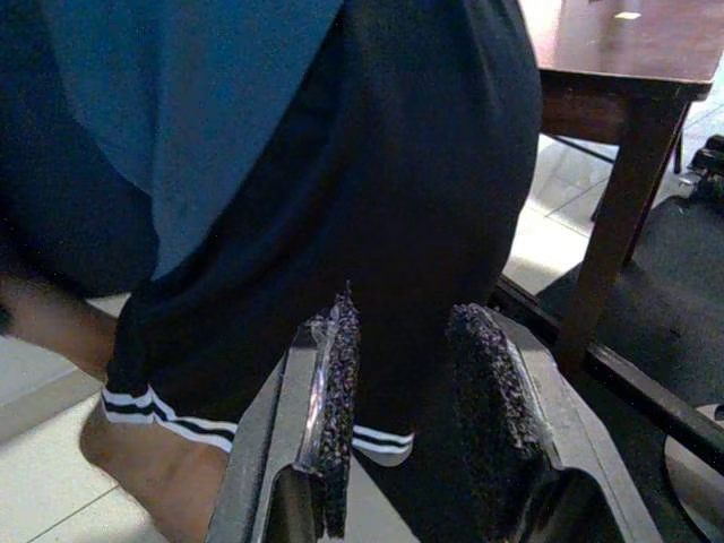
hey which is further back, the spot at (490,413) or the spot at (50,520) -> spot at (50,520)
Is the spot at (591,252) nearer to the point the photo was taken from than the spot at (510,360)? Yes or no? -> no
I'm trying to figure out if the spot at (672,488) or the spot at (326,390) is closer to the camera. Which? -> spot at (326,390)
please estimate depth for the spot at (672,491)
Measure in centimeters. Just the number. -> 73.2
